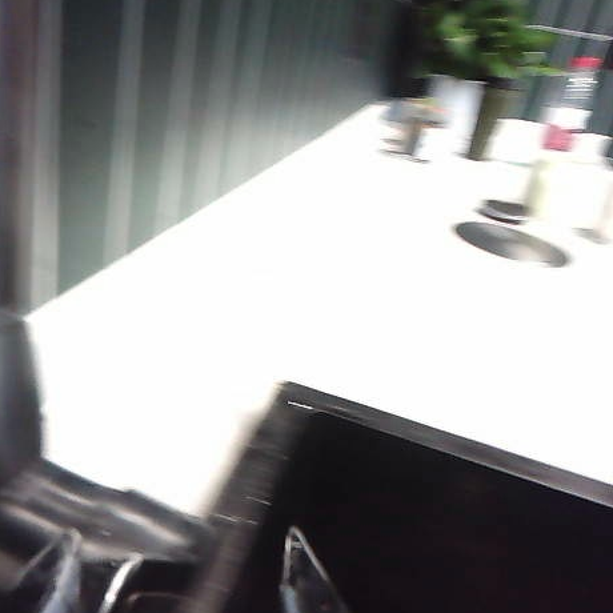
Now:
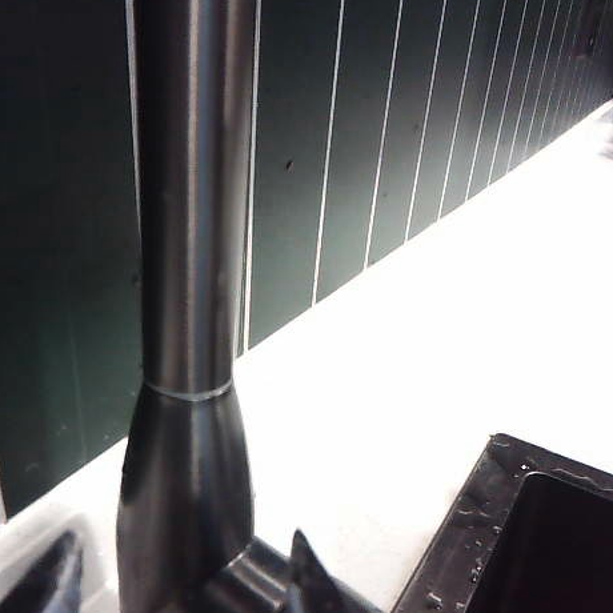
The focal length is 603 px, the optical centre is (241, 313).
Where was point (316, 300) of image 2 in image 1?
[122, 254]
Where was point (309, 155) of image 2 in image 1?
[113, 116]
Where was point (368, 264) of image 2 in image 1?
[172, 223]
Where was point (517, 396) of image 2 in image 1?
[300, 342]
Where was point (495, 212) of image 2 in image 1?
[280, 190]
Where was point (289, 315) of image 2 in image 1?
[99, 272]
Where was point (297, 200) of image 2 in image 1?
[103, 159]
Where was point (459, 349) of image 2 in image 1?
[253, 307]
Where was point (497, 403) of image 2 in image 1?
[285, 349]
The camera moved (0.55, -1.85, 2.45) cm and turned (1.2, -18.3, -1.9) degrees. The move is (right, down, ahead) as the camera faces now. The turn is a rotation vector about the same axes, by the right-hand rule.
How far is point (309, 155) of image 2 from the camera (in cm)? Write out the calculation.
Same point in image 1: (113, 116)
Lens distortion: small
Corrected for the turn = (113, 116) rotated by (-1.2, 18.3, 1.9) degrees = (314, 132)
Shift in y = 132 - 155 = -23 px
Pixels from centre = 132 - 313 = -181 px
Depth = (focal length * move down - pixels from centre * move ahead) / shift = (603 * (-1.85) - (-181) * 2.45) / (-23) = (-1115.55 - (-443.45)) / (-23) = -672.1 / (-23) = 29.2 cm
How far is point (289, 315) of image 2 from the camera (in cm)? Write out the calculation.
Same point in image 1: (99, 272)
Lens distortion: small
Corrected for the turn = (99, 272) rotated by (-1.2, 18.3, 1.9) degrees = (295, 284)
Shift in y = 284 - 315 = -31 px
Pixels from centre = 284 - 313 = -29 px
Depth = (focal length * move down - pixels from centre * move ahead) / shift = (603 * (-1.85) - (-29) * 2.45) / (-31) = (-1115.55 - (-71.05)) / (-31) = -1044.5 / (-31) = 33.7 cm
